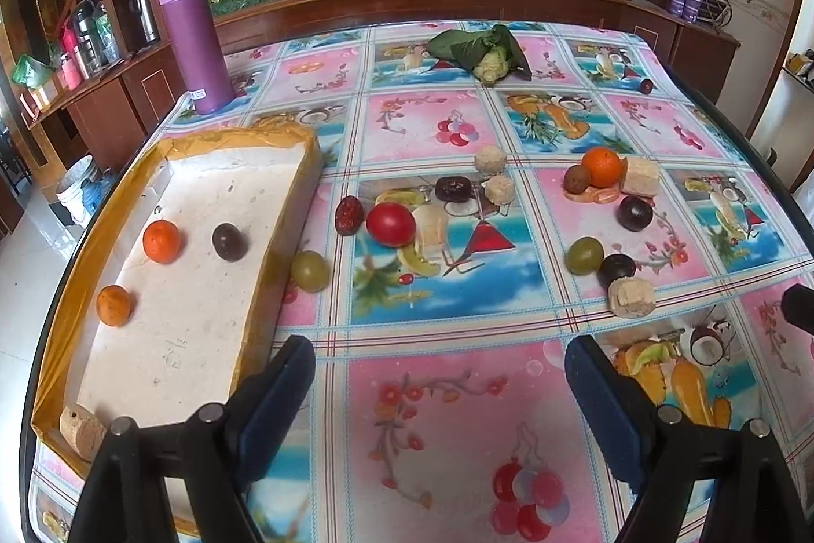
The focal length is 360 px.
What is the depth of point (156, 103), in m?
1.007
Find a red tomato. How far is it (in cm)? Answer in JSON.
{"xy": [391, 223], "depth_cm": 22.3}
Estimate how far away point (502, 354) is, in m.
0.191
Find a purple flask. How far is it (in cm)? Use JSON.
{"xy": [194, 36], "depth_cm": 30.9}
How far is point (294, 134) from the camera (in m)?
0.267
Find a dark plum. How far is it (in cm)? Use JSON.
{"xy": [230, 240], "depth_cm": 22.1}
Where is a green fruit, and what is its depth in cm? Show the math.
Location: (308, 270)
Opposite edges: (291, 262), (330, 281)
Size in pixels = √((330 − 291)² + (281 − 262)²) = 43 px
Real size ≈ 2.7 cm
Distance from the camera = focal length × real size ÷ size in pixels = 360 × 2.7 ÷ 43 = 22.6 cm
